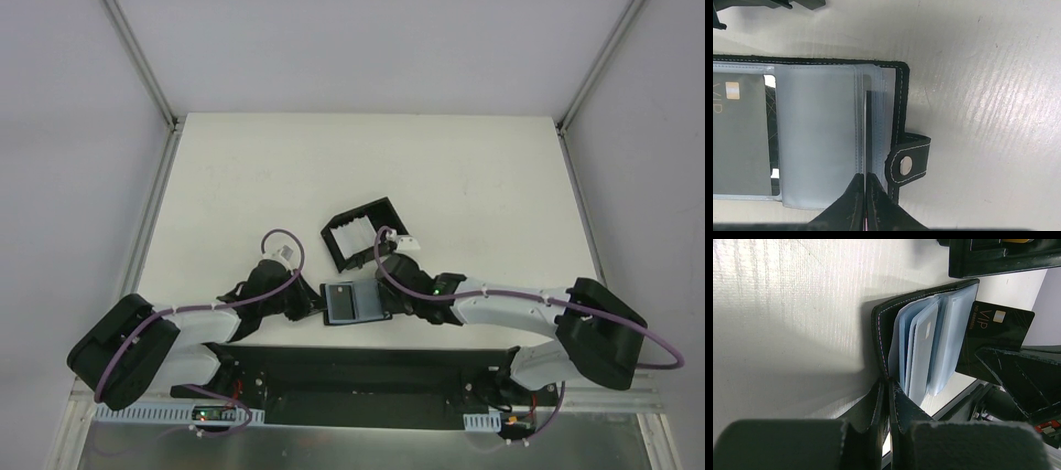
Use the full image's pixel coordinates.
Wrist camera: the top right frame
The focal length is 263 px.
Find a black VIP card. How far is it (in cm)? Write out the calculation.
Location: (732, 136)
Edge pixels: (727, 73), (734, 194)
Size in the image = √((734 - 727)² + (194 - 73)²) = 121 px
Physical size ≈ 8.3 cm
Distance from the camera = focal length · physical size / size in the image = 263 · 8.3 / 121 = 18.0 cm
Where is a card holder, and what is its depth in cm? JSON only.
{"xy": [820, 133], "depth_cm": 16.1}
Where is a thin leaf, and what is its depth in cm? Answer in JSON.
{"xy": [865, 119], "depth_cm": 15.2}
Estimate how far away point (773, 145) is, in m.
0.176
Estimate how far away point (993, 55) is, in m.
0.139
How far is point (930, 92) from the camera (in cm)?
15.2
